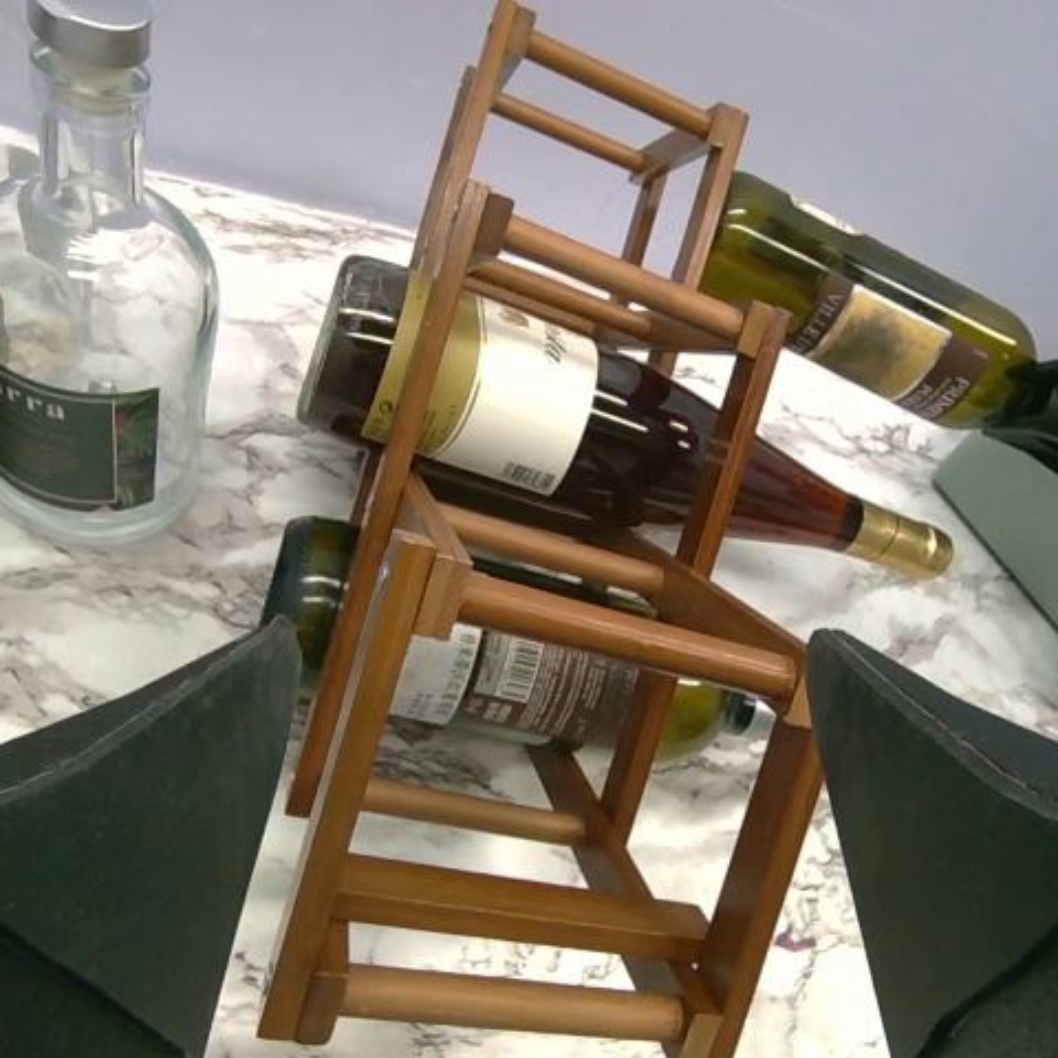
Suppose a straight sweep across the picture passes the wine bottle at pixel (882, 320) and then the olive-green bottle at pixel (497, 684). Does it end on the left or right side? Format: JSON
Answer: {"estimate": "left"}
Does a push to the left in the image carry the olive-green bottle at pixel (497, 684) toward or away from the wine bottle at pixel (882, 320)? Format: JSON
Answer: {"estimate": "away from"}
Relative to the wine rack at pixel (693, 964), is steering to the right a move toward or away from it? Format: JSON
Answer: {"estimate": "toward"}
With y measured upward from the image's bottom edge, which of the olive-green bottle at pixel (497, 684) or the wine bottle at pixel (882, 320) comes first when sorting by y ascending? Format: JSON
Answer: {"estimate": "the olive-green bottle"}
